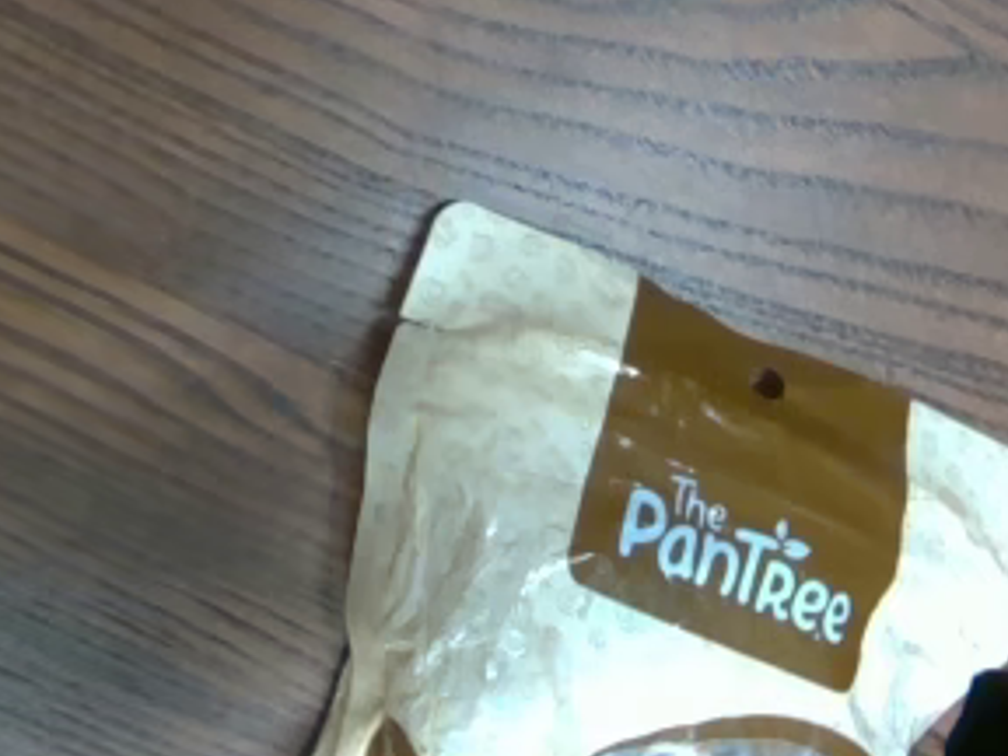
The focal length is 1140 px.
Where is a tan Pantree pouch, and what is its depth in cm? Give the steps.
Pixel: (701, 547)
Opposite edges: (350, 574), (926, 724)
Apparent span = √((926 − 350)² + (724 − 574)²) = 595 px
Physical span ≈ 12.3 cm
Depth = focal length × physical span / apparent span = 1140 × 12.3 / 595 = 23.6 cm
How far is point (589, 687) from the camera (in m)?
0.212
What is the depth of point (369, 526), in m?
0.219
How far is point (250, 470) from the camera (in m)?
0.237
